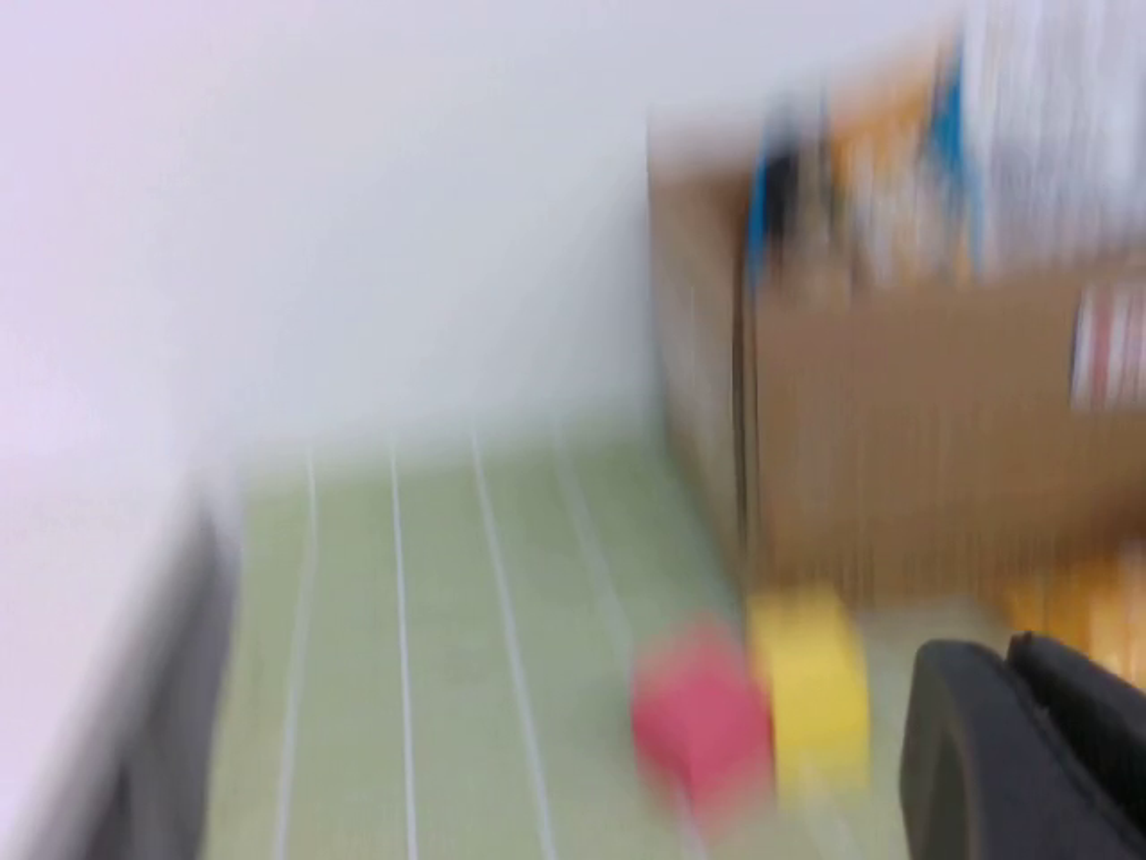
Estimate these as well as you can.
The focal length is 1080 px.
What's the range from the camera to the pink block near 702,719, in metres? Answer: 0.393
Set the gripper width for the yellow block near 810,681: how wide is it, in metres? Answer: 0.038
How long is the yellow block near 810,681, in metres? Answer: 0.086
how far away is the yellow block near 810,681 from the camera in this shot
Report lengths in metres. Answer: 0.405
